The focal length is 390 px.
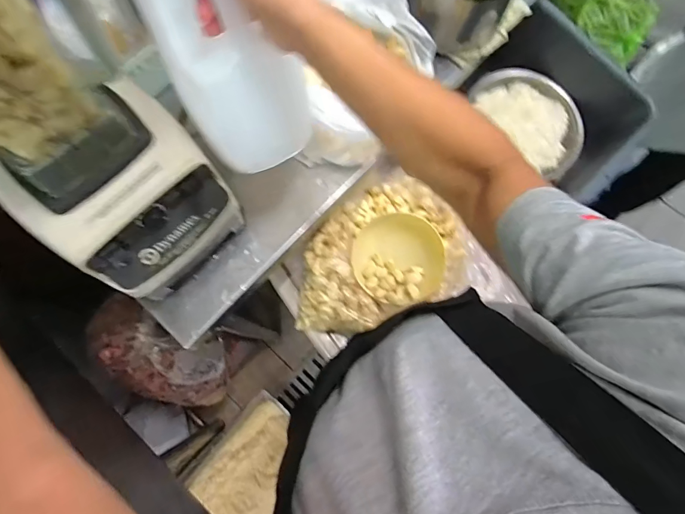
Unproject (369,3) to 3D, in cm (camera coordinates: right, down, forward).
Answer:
(3.7, -34.4, 52.7)

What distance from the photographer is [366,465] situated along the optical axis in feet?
0.771

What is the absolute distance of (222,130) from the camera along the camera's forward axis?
1.368ft

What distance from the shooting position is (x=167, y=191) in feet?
1.375

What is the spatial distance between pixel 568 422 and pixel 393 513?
0.348ft

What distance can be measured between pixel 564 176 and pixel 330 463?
2.765ft

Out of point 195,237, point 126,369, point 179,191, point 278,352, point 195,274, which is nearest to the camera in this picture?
point 179,191

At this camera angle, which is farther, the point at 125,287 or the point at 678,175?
the point at 678,175

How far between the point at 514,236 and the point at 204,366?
69.6cm

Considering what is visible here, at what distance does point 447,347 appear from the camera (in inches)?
10.45

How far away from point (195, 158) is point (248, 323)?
3.214ft

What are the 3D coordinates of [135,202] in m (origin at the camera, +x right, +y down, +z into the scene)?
(-0.217, -0.057, 0.408)

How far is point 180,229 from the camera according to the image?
0.462 meters

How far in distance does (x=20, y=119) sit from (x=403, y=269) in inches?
20.78

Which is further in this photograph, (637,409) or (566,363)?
(566,363)

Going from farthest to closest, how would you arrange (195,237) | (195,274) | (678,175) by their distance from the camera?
(678,175) → (195,274) → (195,237)

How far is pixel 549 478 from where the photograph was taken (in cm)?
18.6

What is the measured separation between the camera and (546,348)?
0.749ft

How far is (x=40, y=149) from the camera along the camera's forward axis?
345mm

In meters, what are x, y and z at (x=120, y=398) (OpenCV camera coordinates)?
(-0.623, 0.398, 1.089)

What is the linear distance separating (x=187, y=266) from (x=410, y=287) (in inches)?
13.85

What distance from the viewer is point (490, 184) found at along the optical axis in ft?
1.085
